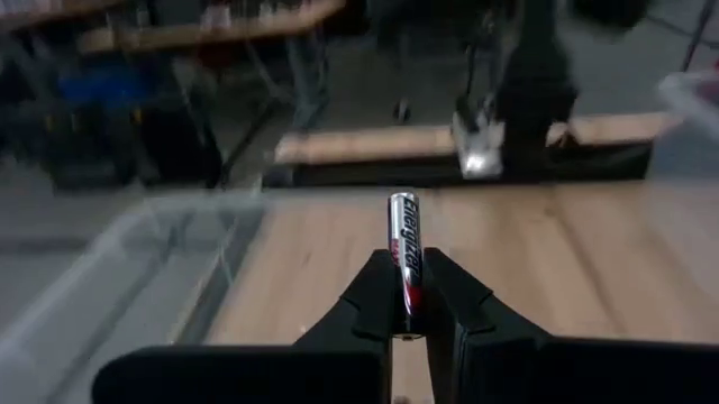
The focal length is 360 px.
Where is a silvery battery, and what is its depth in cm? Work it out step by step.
Position in the image: (402, 209)
Endpoints: (401, 193), (412, 338)
Span in pixels = sqrt((412 - 401)**2 + (338 - 193)**2) = 145 px
Actual span ~ 4.1 cm
Distance from the camera = focal length * actual span / span in pixels = 360 * 4.1 / 145 = 10.2 cm
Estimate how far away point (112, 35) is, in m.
2.276
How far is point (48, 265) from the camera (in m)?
1.744
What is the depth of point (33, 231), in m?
1.998
